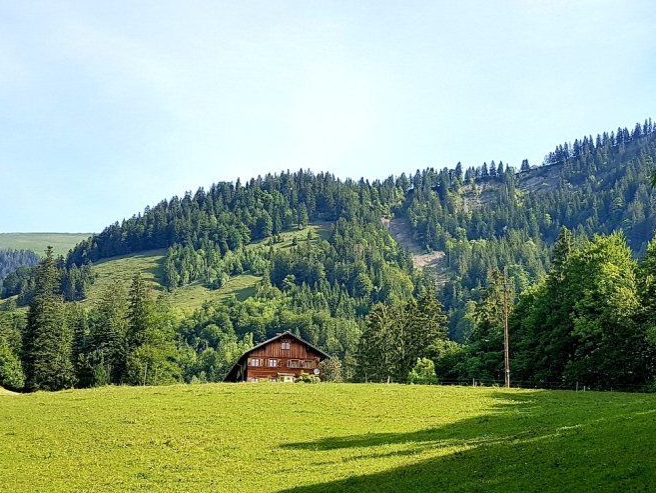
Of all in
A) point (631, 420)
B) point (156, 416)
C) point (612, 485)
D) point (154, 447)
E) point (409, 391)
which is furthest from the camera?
point (409, 391)

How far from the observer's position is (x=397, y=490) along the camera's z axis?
30228mm

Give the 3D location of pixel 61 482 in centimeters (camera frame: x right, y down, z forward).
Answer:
(-1491, 1323, 4000)

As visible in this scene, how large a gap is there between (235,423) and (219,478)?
13688 millimetres

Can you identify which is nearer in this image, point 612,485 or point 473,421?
point 612,485

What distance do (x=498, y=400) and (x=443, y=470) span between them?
28112mm

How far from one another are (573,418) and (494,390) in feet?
71.8

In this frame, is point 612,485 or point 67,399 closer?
point 612,485

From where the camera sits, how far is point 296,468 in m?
38.8

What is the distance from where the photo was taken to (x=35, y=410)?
59434 mm

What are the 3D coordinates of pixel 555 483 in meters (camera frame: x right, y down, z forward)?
(8.43, 8.76, 25.50)

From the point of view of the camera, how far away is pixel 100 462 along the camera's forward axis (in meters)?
43.7

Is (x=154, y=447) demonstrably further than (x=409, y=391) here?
No

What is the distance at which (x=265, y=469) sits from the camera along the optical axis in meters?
39.5

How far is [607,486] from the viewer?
2274cm

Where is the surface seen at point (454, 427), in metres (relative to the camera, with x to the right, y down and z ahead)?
(8.54, 12.17, 46.88)

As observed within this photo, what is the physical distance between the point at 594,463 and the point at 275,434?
1022 inches

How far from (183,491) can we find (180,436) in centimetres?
1263

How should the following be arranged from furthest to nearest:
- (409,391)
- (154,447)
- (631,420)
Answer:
(409,391) > (154,447) > (631,420)

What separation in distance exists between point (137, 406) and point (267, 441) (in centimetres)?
1749

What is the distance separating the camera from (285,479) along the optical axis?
3659cm

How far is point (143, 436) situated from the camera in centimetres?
4920

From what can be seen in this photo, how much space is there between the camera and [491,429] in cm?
4403
